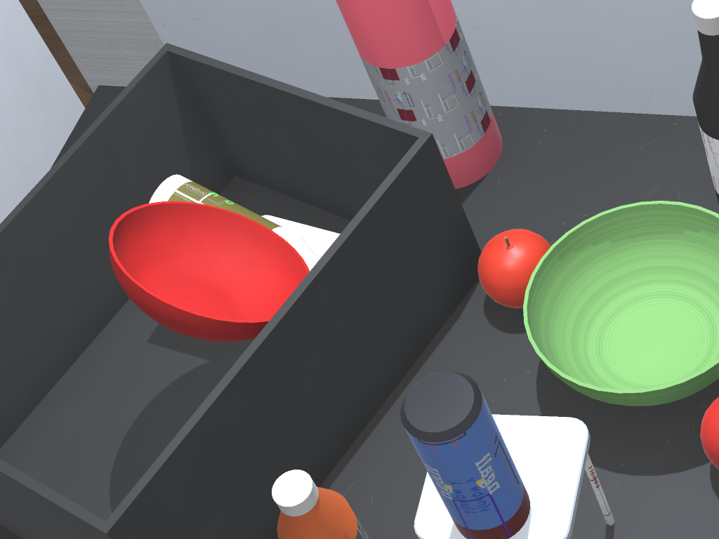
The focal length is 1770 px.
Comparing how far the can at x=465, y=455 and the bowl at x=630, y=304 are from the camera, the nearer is the can.
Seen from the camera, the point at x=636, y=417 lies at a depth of 1.36 m.
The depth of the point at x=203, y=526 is 1.31 m.
